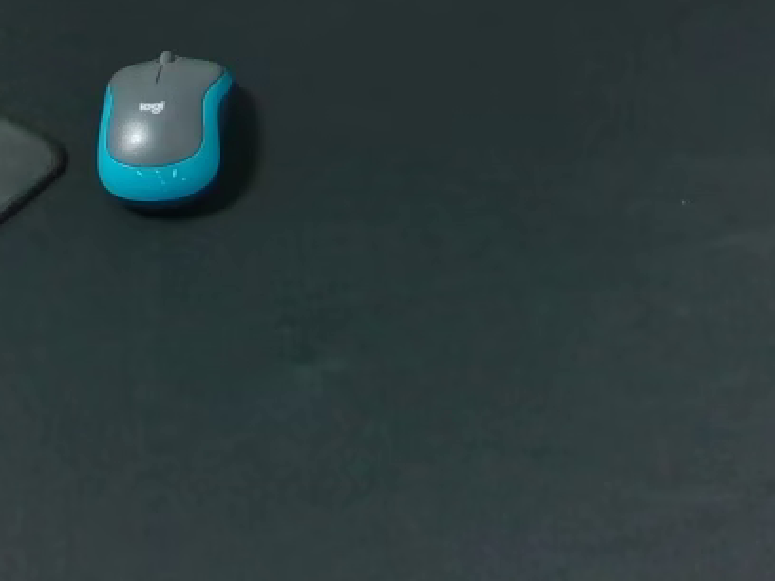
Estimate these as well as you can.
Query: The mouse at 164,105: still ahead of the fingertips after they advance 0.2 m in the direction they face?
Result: yep
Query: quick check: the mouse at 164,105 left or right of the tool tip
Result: left
